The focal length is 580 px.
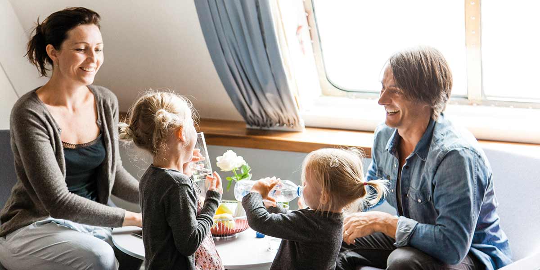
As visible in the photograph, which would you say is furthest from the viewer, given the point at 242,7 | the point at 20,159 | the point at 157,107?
the point at 242,7

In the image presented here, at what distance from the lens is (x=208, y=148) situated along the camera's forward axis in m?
3.13

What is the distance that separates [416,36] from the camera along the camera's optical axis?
312 centimetres

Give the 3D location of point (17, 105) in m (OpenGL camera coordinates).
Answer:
(-0.95, 0.11, -2.20)

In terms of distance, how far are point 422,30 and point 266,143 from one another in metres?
1.03

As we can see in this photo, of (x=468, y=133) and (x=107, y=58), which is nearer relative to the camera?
(x=468, y=133)

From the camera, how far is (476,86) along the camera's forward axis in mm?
2977

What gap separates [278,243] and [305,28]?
1.41 metres

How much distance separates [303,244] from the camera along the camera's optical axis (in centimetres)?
177

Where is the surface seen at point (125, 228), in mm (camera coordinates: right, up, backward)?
(-565, -364, -2277)

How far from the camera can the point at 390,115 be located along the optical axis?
6.56ft

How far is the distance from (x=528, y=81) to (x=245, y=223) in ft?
5.72

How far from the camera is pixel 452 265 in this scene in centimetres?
182

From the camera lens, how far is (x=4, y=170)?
8.23 feet

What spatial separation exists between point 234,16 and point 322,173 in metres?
1.20

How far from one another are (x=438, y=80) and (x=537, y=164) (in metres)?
0.58

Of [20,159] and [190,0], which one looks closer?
[20,159]

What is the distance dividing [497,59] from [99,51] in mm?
1946

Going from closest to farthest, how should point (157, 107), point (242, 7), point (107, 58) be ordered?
1. point (157, 107)
2. point (242, 7)
3. point (107, 58)

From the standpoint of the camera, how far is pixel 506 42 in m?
2.92

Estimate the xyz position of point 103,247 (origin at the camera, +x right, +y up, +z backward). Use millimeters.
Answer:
(-612, -412, -2141)

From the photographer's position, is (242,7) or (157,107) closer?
(157,107)

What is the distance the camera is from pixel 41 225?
85.9 inches
